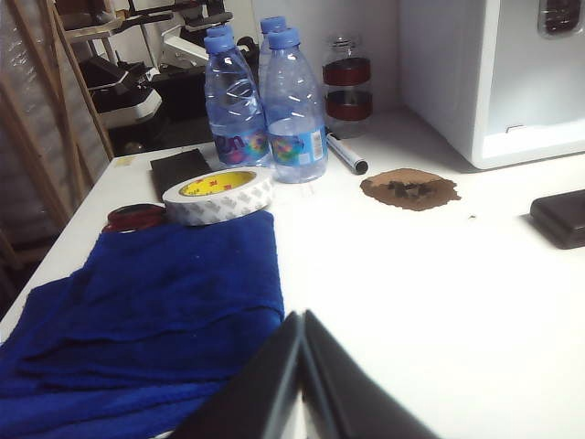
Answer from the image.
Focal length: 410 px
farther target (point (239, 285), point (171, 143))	point (171, 143)
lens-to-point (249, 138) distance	497 mm
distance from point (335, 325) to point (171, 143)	2350 mm
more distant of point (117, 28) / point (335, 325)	point (117, 28)
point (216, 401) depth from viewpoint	67 mm
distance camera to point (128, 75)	2338 mm
